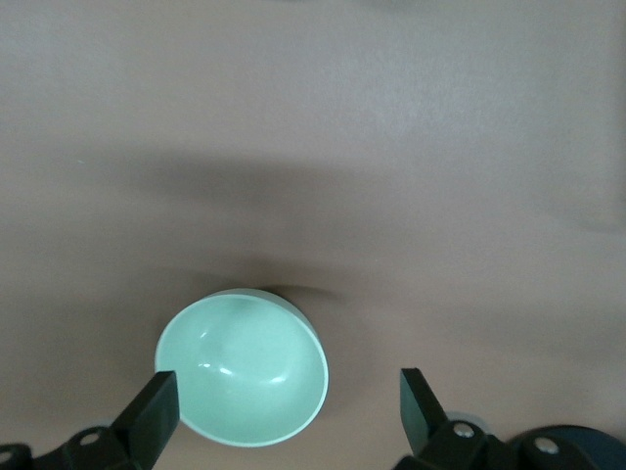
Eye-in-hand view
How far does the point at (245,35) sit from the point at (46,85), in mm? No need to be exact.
161 millimeters
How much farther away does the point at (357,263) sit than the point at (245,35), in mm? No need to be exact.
42 millimeters
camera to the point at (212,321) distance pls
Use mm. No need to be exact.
329 millimeters
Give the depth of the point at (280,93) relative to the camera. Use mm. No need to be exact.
282 millimeters
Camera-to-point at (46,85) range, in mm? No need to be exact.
291 millimeters
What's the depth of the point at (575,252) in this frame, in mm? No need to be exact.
300 millimeters
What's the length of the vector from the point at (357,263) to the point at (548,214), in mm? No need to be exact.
154 millimeters
